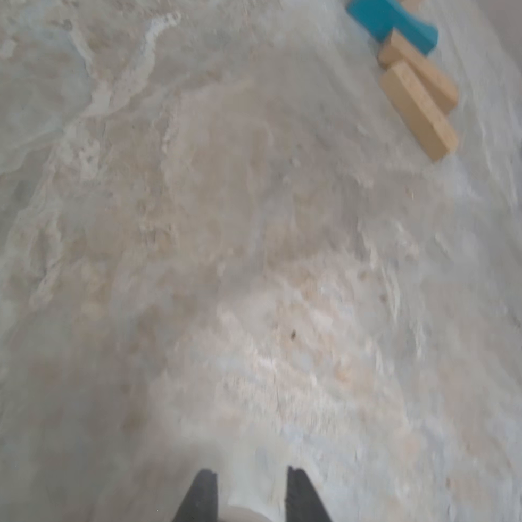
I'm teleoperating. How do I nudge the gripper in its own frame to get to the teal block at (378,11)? 99 mm to the right, 135 mm up, 276 mm forward
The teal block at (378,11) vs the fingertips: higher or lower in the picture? higher
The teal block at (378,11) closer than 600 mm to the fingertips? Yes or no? yes
